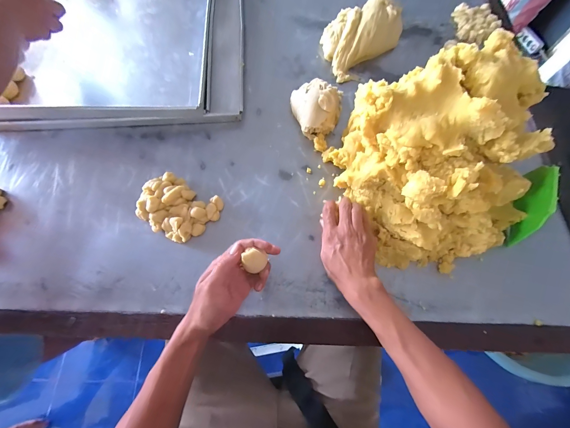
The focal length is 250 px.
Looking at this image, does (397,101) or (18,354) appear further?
(18,354)

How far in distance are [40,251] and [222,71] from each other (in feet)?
1.59

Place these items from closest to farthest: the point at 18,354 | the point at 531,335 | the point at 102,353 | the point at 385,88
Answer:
the point at 385,88 → the point at 531,335 → the point at 18,354 → the point at 102,353

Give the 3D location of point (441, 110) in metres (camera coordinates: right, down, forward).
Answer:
(0.205, -0.136, 0.332)

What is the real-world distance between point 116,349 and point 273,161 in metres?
1.16

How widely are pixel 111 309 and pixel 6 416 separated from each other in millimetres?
1338

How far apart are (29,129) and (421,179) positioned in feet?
2.29

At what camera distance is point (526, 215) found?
0.39 meters

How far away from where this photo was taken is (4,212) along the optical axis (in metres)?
0.44

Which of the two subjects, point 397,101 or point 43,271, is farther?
point 43,271

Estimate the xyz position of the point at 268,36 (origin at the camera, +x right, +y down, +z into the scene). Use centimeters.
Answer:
(-3.9, -40.9, 58.3)

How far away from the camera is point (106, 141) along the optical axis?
0.49m

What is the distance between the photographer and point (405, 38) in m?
0.59

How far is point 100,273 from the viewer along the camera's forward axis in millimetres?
410

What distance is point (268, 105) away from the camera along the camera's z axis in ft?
1.71

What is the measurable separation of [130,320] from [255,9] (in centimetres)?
71.4

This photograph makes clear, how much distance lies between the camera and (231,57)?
0.58 m

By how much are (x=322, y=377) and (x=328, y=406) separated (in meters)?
0.05

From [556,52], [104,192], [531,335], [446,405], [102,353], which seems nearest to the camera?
[446,405]

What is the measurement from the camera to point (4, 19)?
0.36 meters

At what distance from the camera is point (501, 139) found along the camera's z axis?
32.5 centimetres

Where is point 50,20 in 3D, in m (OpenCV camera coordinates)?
(-0.414, -0.341, 0.447)

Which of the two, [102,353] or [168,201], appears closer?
[168,201]
